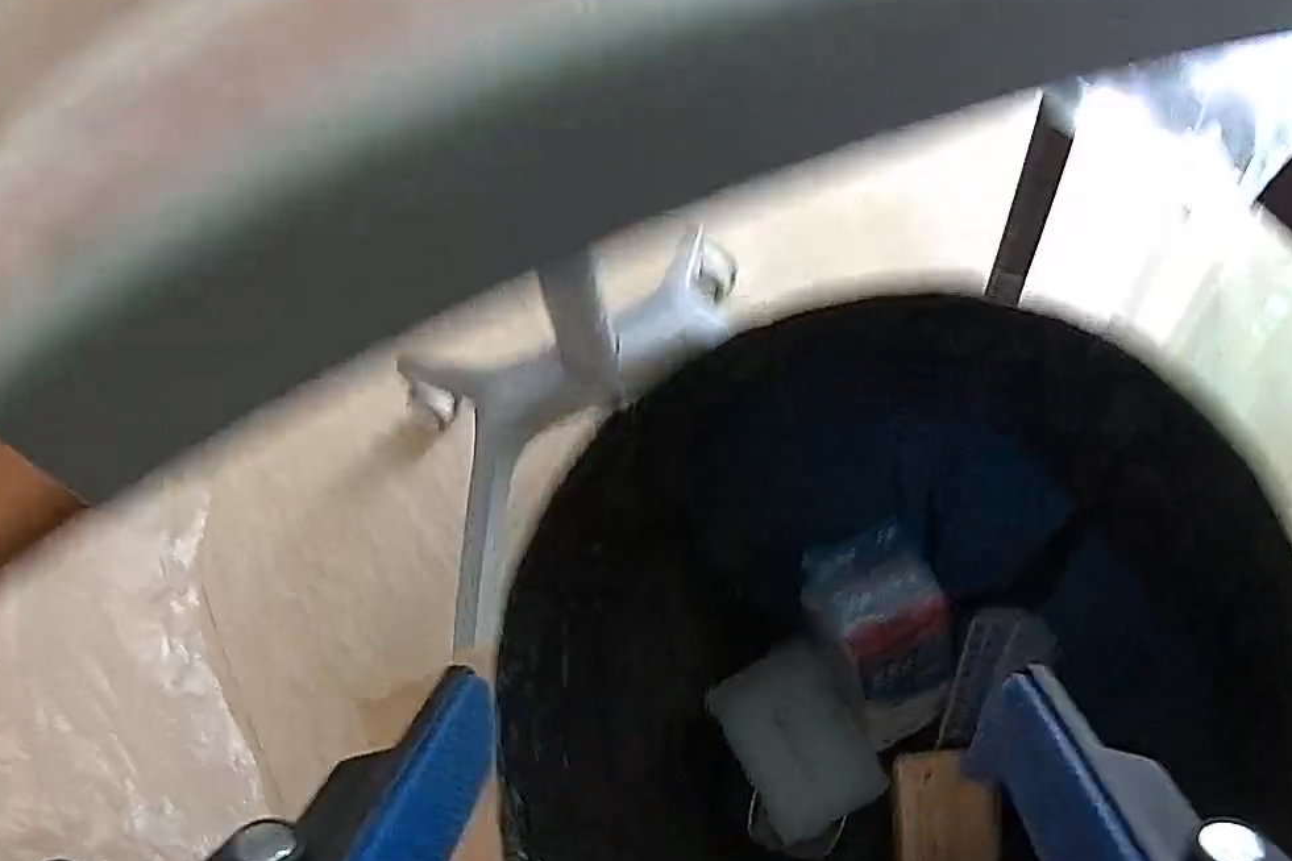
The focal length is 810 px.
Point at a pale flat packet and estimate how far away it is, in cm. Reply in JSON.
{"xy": [796, 744], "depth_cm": 32.2}
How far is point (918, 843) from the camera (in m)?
0.306
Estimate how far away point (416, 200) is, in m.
0.090
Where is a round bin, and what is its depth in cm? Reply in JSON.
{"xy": [906, 716], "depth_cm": 32.5}
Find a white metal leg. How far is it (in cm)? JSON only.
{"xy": [572, 321], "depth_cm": 69.3}
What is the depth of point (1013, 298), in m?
0.219
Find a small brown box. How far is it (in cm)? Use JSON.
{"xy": [939, 814], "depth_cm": 30.9}
